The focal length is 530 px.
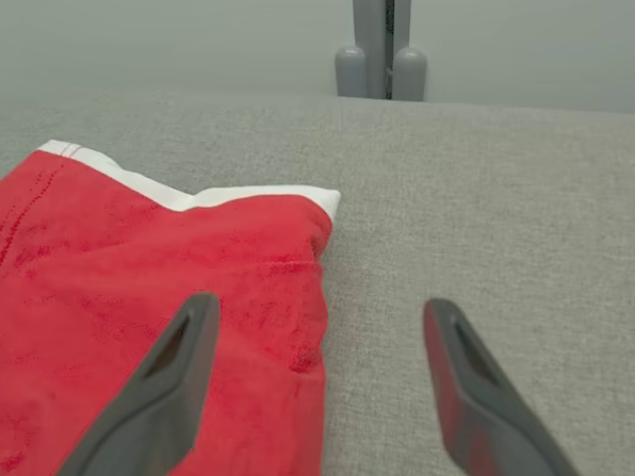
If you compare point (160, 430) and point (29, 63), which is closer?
point (160, 430)

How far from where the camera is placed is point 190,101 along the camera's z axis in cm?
40.5

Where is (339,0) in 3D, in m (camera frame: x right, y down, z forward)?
(0.024, -0.263, 0.599)

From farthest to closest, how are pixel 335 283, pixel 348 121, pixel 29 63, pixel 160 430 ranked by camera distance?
pixel 29 63, pixel 348 121, pixel 335 283, pixel 160 430

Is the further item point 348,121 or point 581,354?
point 348,121

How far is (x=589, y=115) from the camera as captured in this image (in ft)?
1.171

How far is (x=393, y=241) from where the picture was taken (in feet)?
0.900

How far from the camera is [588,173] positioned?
0.991 feet

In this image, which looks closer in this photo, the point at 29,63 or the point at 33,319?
the point at 33,319

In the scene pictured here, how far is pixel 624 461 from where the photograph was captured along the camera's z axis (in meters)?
0.191

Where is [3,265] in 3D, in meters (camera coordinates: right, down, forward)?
(-0.135, 0.012, 0.225)

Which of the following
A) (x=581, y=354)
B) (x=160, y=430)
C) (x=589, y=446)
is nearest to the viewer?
(x=160, y=430)

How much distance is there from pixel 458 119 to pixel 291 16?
1.142 feet

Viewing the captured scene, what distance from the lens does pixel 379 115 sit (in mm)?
369

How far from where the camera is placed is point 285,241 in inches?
8.50

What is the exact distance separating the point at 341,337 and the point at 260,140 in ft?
0.540

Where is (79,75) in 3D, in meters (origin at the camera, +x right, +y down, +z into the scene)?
(-0.349, -0.238, 0.787)

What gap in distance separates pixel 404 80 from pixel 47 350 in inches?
21.48

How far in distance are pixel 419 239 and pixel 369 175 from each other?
0.193 ft

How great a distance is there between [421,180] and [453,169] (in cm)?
2.2

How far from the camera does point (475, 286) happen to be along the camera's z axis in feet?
0.819

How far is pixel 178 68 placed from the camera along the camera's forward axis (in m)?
0.728

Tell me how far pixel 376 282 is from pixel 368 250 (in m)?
0.022
